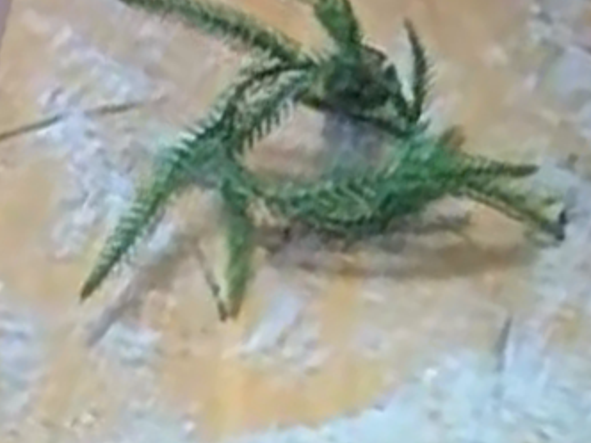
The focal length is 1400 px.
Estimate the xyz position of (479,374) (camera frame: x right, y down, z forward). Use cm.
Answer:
(5.1, 4.2, 39.5)

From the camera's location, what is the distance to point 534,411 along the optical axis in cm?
38.5

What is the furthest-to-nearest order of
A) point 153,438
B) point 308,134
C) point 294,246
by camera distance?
point 308,134, point 294,246, point 153,438

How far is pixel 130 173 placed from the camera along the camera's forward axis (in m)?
0.447

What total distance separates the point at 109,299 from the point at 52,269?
1.9 centimetres

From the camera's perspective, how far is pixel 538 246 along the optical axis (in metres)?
0.441

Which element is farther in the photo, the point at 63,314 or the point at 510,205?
the point at 510,205

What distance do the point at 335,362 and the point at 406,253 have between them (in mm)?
51

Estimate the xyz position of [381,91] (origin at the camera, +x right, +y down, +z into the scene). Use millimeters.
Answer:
(27, -41, 439)

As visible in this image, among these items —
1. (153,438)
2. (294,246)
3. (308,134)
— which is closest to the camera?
(153,438)

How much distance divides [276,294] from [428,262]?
0.051m

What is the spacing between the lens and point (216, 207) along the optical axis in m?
0.433

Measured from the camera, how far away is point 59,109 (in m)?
0.473

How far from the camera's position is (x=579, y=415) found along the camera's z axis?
389 millimetres

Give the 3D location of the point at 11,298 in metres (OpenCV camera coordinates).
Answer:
(-0.081, 0.022, 0.403)

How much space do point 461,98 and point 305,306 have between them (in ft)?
0.411

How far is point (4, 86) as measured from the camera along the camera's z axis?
48.2 centimetres

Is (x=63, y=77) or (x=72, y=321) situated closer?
(x=72, y=321)

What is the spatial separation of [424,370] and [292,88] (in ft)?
0.337

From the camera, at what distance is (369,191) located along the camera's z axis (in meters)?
0.425

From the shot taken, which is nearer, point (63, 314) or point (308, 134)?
point (63, 314)

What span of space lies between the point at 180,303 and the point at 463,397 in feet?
0.281

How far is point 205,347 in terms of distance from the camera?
397 millimetres
